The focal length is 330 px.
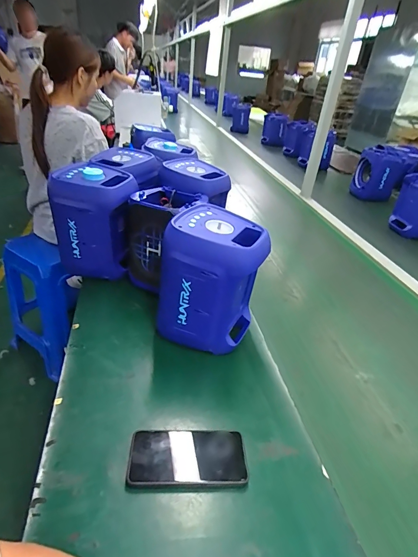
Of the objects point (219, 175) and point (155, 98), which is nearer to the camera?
point (219, 175)

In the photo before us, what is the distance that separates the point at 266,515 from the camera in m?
0.426

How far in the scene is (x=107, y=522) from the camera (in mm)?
398

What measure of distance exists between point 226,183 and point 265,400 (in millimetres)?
574

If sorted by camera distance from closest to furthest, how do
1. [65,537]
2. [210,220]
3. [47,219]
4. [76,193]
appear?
[65,537] → [210,220] → [76,193] → [47,219]

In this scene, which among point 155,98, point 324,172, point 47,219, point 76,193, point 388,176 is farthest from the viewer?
point 155,98

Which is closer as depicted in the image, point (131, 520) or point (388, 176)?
point (131, 520)

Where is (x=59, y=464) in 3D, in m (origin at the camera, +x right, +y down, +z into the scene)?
(-0.208, 0.258, 0.456)

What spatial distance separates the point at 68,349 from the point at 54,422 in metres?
0.155

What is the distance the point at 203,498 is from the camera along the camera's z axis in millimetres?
435

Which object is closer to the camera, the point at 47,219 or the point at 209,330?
the point at 209,330

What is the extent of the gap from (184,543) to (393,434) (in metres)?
0.382

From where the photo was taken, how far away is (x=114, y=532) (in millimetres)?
391

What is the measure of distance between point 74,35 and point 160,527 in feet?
4.441

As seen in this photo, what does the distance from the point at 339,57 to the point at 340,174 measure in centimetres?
89.6

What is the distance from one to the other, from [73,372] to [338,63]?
152.4 centimetres

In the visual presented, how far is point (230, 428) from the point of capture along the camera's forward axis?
1.705 feet

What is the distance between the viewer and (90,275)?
0.851 m

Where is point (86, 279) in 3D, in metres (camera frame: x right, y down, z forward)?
(-0.317, 0.002, 0.848)

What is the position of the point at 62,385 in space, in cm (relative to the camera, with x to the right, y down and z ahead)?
(-25.1, 18.3, 56.3)

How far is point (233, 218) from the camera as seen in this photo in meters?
0.637

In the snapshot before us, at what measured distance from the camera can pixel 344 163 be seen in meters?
2.589

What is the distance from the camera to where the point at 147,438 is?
48.7 centimetres
